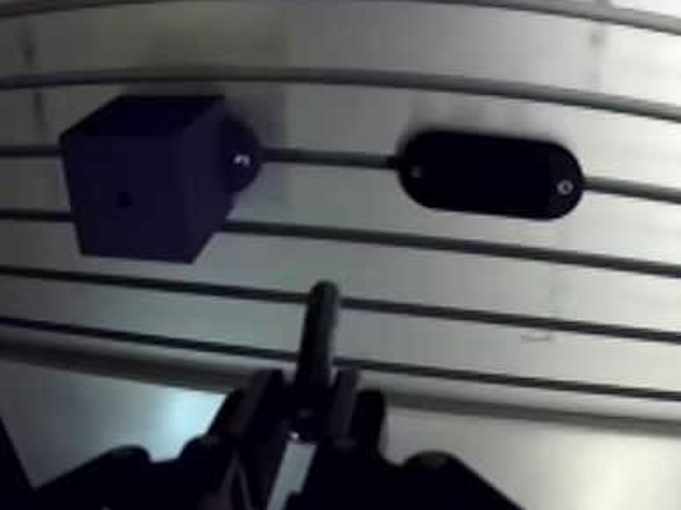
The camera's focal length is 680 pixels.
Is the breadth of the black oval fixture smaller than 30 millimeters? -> No.
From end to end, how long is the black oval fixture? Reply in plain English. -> My estimate is 103 millimeters.
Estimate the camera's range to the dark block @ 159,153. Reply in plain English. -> I'd estimate 312 millimeters.
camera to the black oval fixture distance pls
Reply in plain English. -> It's 363 millimeters away.
